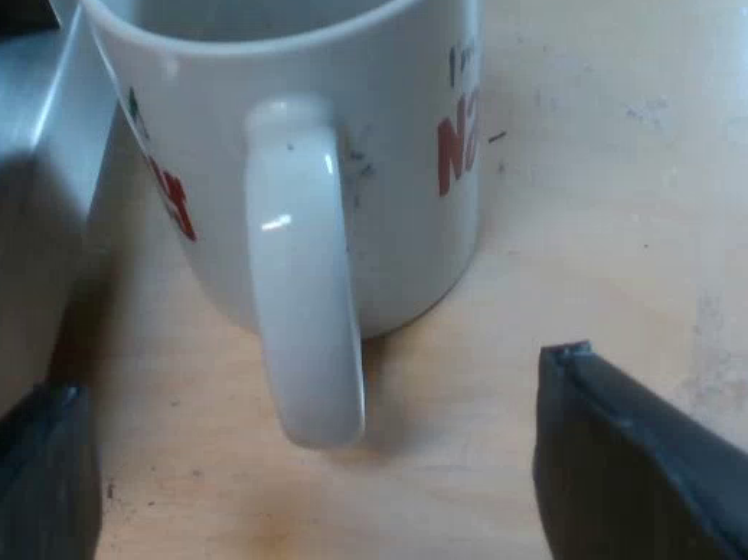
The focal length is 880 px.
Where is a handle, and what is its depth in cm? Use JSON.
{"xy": [309, 287], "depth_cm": 14.8}
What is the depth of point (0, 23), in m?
0.240
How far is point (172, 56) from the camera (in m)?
0.159
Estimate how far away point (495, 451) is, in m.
0.198
